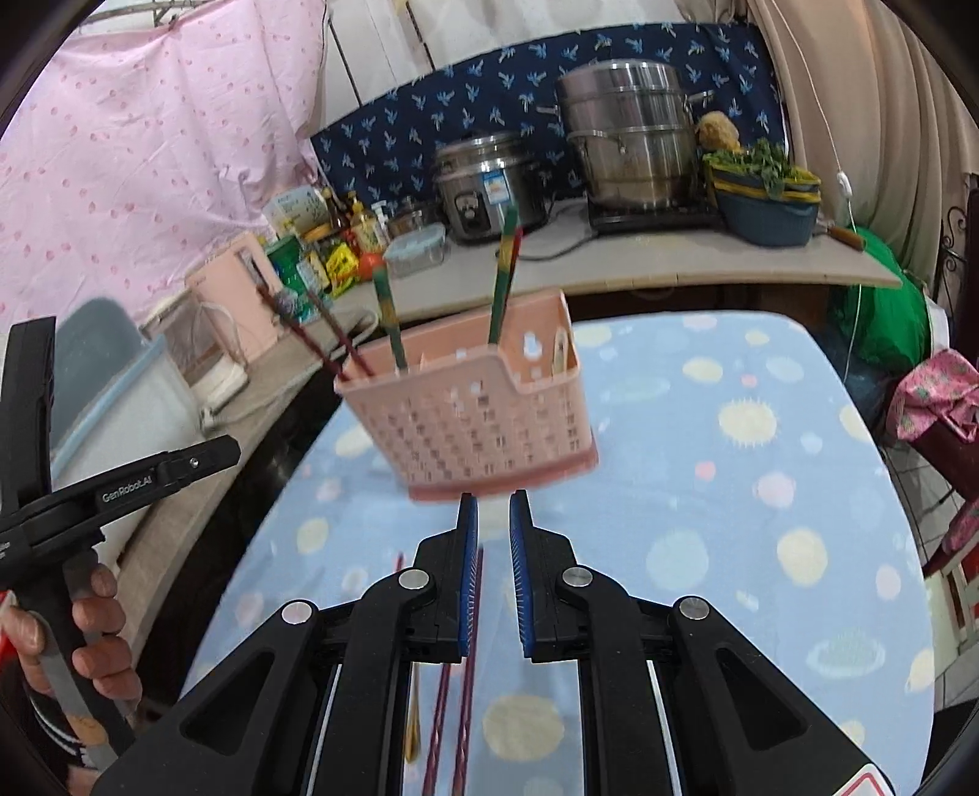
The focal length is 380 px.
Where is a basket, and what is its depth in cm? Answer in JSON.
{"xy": [481, 418], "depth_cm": 28.7}
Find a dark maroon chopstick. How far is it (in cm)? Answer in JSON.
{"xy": [358, 357], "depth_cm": 31.4}
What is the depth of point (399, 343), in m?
0.234
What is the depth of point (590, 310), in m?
0.605
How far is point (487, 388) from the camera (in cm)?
26.8
